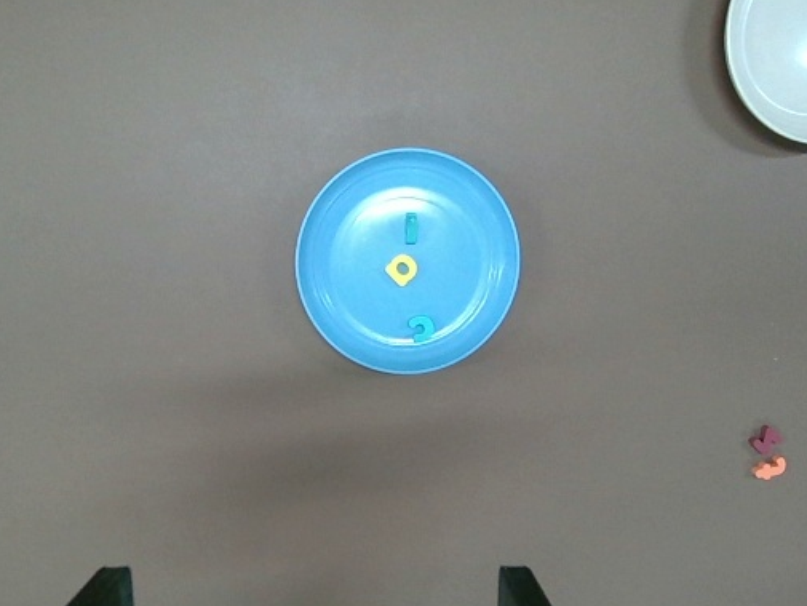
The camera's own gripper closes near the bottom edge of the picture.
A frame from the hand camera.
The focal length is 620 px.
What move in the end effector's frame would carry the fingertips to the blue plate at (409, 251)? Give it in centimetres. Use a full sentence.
In the gripper's frame, the offset from the fingertips to the blue plate at (409, 251) is 5.7 centimeters to the right, 11.2 centimeters up and 40.4 centimeters forward.
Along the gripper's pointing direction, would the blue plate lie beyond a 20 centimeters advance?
yes
